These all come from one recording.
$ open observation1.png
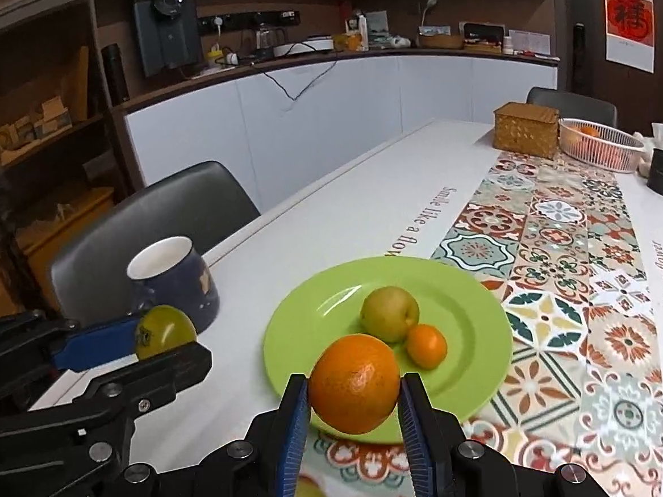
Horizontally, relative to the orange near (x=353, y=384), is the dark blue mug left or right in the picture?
Left
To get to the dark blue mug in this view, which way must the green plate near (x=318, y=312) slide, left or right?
Left
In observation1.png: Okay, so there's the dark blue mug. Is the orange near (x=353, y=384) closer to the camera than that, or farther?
Closer
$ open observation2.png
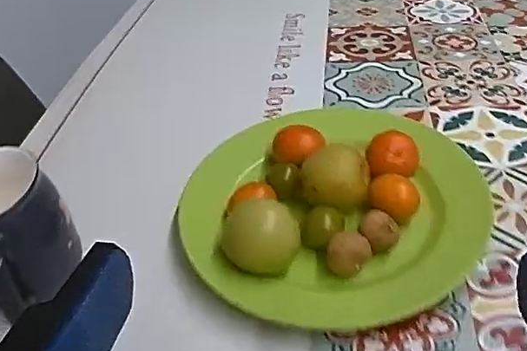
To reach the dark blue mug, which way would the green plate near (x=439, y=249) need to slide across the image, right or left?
Left
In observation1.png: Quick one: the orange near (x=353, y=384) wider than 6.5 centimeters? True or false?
False
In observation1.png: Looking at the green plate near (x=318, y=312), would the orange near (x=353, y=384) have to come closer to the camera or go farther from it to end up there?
Farther
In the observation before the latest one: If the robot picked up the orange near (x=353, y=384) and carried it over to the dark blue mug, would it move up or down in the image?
Up
